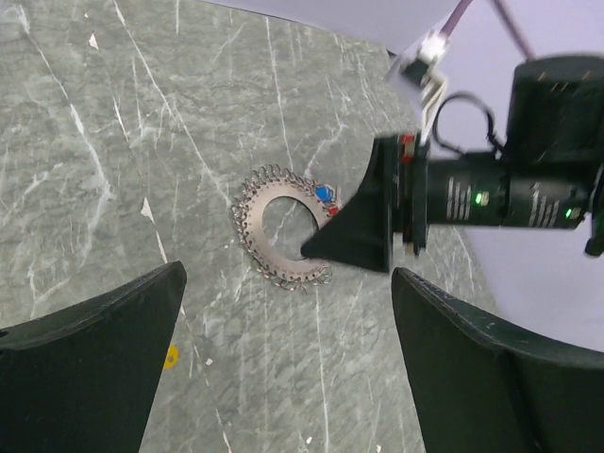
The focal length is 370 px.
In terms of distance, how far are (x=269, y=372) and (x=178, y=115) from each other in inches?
12.08

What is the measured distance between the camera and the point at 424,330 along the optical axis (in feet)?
0.359

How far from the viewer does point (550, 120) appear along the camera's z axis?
0.746ft

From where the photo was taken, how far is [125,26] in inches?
16.65

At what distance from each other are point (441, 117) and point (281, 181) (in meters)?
0.478

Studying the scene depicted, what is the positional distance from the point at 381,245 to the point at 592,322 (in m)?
0.634

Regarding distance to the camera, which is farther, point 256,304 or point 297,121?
point 297,121

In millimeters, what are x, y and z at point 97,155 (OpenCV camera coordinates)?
(-199, -72, 359)

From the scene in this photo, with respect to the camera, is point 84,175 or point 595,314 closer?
point 84,175

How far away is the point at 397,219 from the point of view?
11.65 inches

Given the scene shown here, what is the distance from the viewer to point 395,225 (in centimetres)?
29.8

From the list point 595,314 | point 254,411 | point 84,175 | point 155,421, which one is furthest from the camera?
point 595,314

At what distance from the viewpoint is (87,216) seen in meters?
0.335

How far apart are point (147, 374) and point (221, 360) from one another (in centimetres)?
26.5

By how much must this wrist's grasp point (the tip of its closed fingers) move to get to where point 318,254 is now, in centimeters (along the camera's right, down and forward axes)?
(2.1, 0.3, 15.7)

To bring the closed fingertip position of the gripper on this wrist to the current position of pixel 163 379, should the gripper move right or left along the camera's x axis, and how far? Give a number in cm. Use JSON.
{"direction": "left", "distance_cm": 11.7}

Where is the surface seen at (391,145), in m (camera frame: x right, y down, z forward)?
(0.061, -0.056, 0.250)

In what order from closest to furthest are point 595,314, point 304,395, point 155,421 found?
point 155,421
point 304,395
point 595,314

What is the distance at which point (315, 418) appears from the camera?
407 millimetres

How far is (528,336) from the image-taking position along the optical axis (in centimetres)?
8.1

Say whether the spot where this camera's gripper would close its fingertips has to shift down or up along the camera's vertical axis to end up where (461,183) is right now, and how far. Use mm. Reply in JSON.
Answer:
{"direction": "up", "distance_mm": 51}

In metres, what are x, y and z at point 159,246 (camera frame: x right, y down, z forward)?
(-0.141, 0.018, 0.366)

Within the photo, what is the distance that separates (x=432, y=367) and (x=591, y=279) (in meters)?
0.740

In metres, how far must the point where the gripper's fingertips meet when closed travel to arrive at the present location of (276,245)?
0.304

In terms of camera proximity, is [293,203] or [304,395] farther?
[293,203]

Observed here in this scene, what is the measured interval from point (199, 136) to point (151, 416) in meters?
0.297

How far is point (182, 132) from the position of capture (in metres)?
0.424
